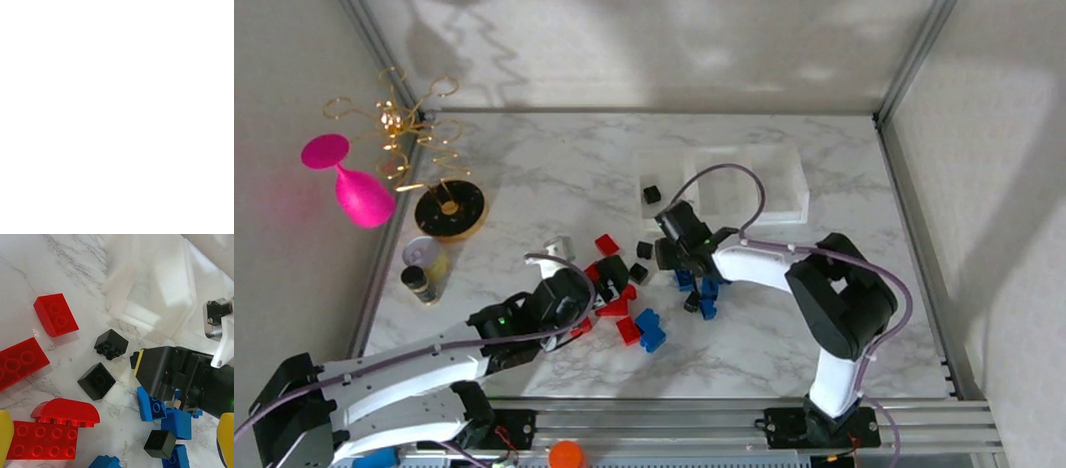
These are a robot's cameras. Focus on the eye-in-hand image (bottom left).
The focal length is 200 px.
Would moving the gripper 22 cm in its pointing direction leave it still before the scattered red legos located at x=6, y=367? no
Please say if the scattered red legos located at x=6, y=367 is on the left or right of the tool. I'd say left.
